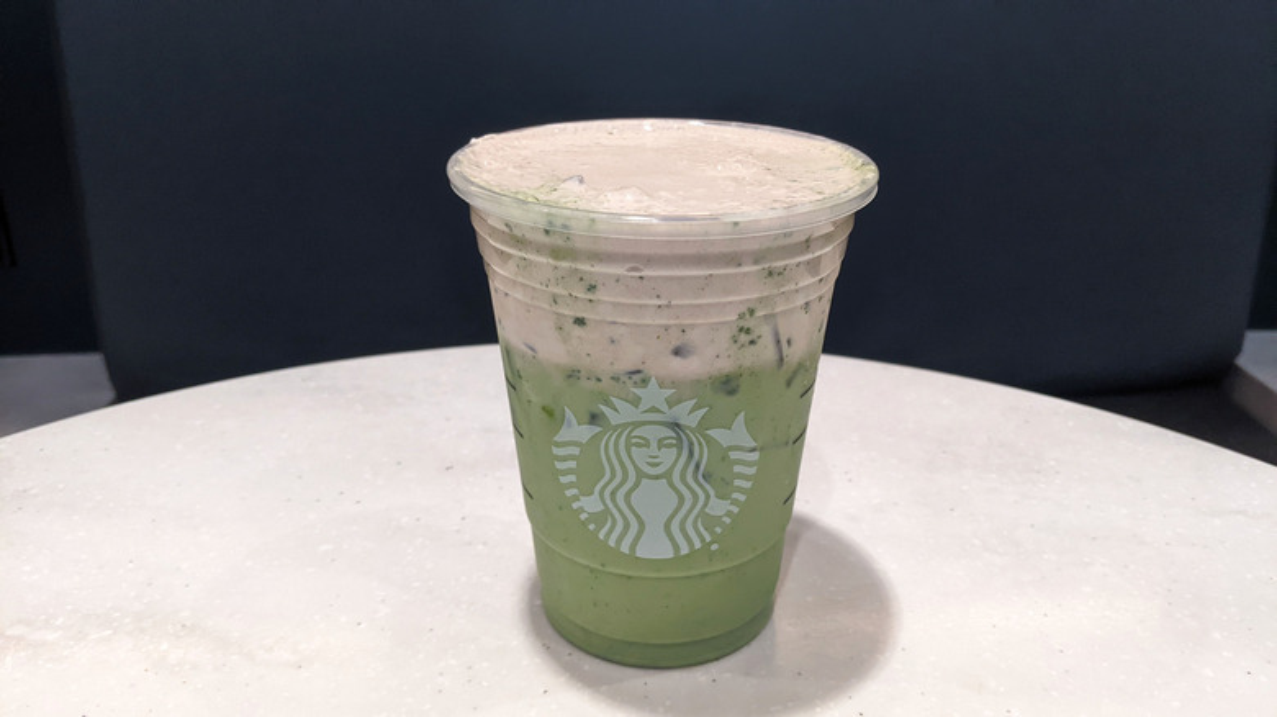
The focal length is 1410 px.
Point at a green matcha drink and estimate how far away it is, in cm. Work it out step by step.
Location: (660, 360)
Endpoints: (655, 665), (660, 120)
Size in the image = sqrt((660 - 655)**2 + (665 - 120)**2) = 545 px
Physical size ~ 13.1 cm
Distance = focal length * physical size / size in the image = 1410 * 13.1 / 545 = 33.9 cm
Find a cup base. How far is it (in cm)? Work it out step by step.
Location: (660, 649)
Endpoints: (565, 639), (762, 631)
Size in the image = sqrt((762 - 565)**2 + (639 - 631)**2) = 197 px
Physical size ~ 5.1 cm
Distance = focal length * physical size / size in the image = 1410 * 5.1 / 197 = 36.5 cm
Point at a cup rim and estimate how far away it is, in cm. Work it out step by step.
Location: (663, 223)
Endpoints: (454, 190), (873, 197)
Size in the image = sqrt((873 - 454)**2 + (197 - 190)**2) = 419 px
Physical size ~ 9.4 cm
Distance = focal length * physical size / size in the image = 1410 * 9.4 / 419 = 31.6 cm
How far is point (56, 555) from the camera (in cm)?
39.9
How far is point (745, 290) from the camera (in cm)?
32.2
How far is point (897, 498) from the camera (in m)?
0.44
